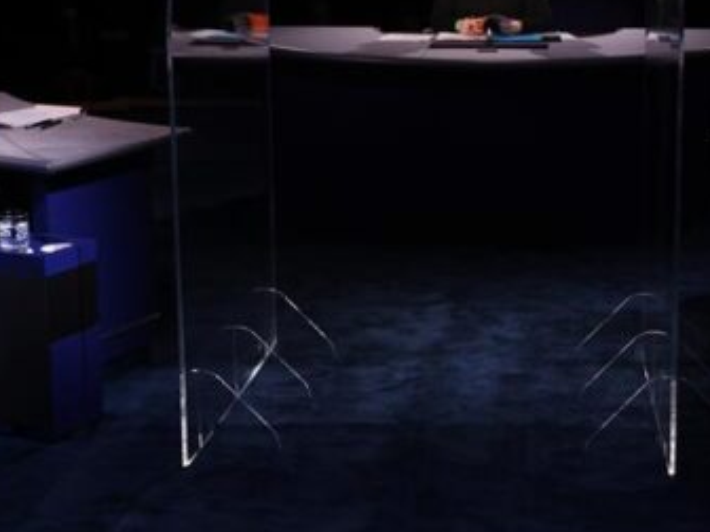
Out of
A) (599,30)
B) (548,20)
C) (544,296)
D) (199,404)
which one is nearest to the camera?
(199,404)

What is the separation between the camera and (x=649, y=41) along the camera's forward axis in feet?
16.8

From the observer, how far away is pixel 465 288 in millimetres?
6845

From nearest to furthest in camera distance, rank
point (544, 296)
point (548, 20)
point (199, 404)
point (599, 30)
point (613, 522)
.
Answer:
point (613, 522) < point (199, 404) < point (544, 296) < point (548, 20) < point (599, 30)

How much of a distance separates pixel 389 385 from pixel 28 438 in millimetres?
1155

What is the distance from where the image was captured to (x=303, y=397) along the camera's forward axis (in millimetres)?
5392

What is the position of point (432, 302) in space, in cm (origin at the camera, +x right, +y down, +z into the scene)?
(30, 14, 661)

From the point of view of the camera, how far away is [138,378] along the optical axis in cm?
565

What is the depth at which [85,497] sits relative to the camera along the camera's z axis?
4.55 m

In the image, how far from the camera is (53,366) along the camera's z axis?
16.2ft

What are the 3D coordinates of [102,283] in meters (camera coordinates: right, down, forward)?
(-0.80, 0.06, 5.53)

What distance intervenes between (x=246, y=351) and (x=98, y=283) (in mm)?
638

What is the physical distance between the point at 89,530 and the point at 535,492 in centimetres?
115

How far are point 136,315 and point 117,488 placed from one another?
1.23 metres

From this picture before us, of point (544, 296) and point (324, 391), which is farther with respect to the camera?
point (544, 296)

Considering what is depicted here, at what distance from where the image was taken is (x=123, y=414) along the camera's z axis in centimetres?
527

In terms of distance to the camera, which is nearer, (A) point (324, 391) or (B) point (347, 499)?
(B) point (347, 499)

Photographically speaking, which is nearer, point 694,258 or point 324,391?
point 324,391

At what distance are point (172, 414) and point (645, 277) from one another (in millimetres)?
2513

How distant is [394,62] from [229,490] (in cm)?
325

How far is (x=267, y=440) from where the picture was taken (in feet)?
16.4

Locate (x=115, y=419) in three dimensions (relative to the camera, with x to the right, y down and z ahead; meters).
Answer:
(-0.72, 0.46, 5.22)

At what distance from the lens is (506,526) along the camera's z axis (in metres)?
4.25
